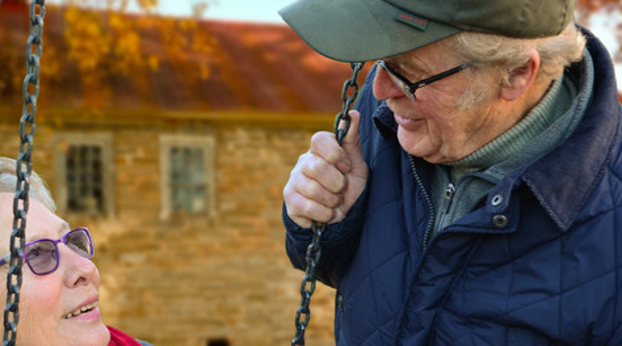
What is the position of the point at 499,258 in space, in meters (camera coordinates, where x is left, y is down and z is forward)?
(-0.41, 0.19, 1.74)

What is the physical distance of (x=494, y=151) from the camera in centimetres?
184

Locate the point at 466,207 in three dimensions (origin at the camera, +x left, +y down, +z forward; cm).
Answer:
(-37, 8, 187)

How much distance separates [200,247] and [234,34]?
16.3 ft

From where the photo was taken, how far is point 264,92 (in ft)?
44.7

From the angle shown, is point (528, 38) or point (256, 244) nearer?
point (528, 38)

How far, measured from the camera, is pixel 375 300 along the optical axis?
6.31ft

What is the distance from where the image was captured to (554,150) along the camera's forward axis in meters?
1.73

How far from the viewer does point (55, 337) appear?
207 cm

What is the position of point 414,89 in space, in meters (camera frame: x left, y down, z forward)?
(-0.23, -0.19, 1.79)

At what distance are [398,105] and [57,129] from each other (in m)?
11.3

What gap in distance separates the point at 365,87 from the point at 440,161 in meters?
0.47

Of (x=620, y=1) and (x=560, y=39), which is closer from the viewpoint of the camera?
(x=560, y=39)

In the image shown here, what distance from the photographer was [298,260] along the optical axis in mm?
2212

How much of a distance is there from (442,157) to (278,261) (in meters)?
11.5

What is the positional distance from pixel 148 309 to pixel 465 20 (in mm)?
11543

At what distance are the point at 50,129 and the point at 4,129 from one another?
150cm

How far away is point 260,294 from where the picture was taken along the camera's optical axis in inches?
518

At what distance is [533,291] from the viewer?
1691 millimetres

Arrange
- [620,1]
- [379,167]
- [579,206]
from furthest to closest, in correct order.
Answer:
[620,1] > [379,167] > [579,206]

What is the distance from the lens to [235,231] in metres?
13.1

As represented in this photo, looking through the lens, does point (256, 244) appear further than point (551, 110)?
Yes

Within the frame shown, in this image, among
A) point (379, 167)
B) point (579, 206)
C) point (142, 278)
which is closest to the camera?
point (579, 206)
